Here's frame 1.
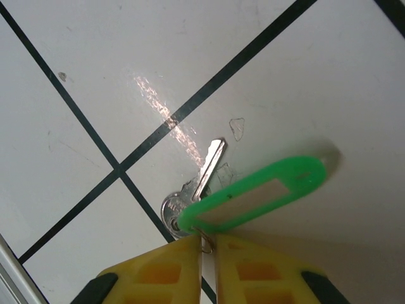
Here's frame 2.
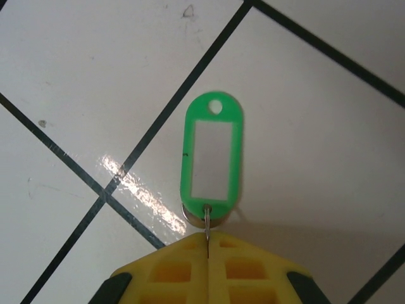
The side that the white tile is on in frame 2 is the left.
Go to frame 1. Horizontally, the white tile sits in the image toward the left.
